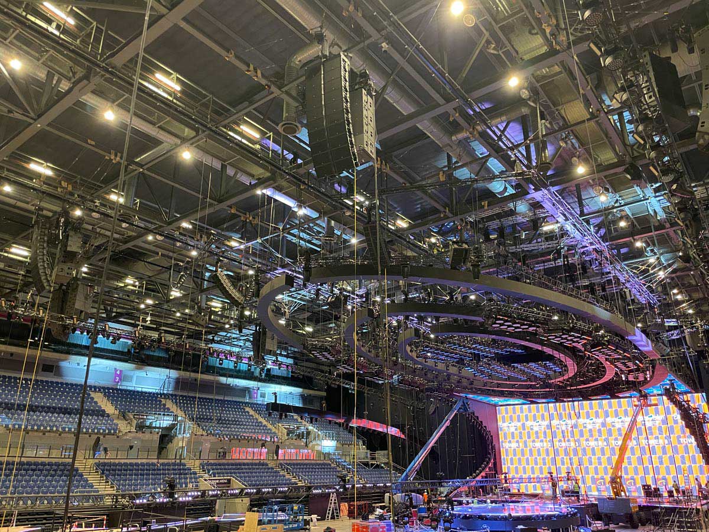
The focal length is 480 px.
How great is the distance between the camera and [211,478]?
19.8m

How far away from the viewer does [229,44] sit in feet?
25.6

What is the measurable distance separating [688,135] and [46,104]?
11124 millimetres

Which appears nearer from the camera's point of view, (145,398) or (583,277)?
(583,277)

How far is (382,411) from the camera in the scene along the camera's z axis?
101ft

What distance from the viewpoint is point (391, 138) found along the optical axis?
10.1 m

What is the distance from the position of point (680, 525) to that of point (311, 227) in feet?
53.3

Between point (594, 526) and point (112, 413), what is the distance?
20.3 metres

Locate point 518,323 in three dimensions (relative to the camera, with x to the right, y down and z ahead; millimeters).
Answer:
(4788, 1682, 13953)

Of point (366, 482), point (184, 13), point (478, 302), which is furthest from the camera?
point (366, 482)

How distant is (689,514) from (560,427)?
1383 centimetres

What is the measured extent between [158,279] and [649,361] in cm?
1882

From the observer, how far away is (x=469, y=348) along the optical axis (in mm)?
18438

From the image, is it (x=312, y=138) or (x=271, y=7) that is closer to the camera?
(x=312, y=138)

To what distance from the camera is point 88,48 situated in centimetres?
735

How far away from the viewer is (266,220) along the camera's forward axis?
12.9 m

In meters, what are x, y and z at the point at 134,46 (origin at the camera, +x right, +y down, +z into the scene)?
(-3.09, -3.09, 6.71)

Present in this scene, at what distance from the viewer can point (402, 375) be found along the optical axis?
69.9 feet

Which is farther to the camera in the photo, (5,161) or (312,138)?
(5,161)

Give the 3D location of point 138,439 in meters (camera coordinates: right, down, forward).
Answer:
(-9.73, 7.82, 21.53)

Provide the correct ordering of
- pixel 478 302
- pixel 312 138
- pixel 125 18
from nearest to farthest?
pixel 312 138 → pixel 125 18 → pixel 478 302

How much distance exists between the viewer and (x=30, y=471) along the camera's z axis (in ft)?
51.4

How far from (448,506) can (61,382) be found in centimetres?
1808
